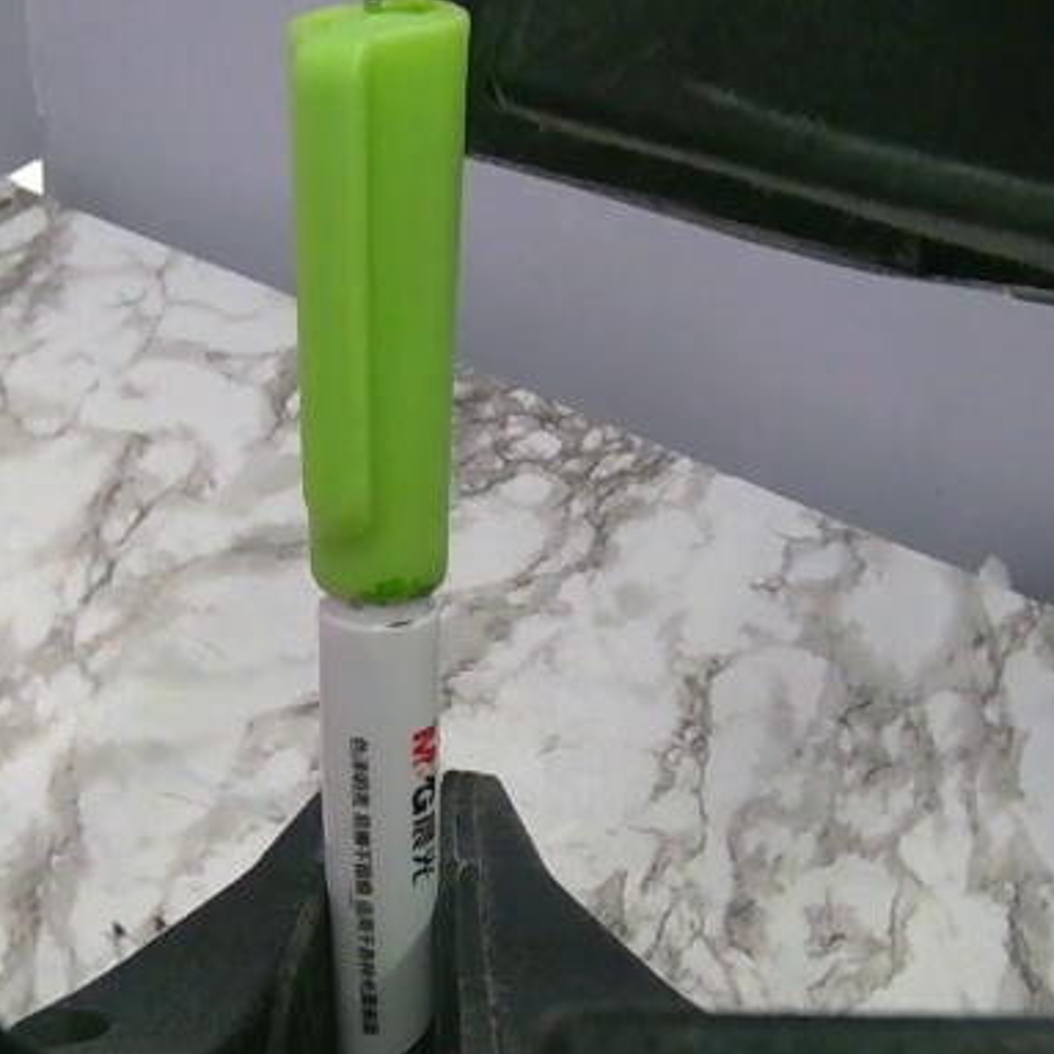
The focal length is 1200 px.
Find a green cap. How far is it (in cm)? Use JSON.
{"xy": [381, 48], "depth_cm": 7.4}
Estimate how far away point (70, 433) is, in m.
0.605
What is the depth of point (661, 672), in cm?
56.5
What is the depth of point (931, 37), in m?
0.084
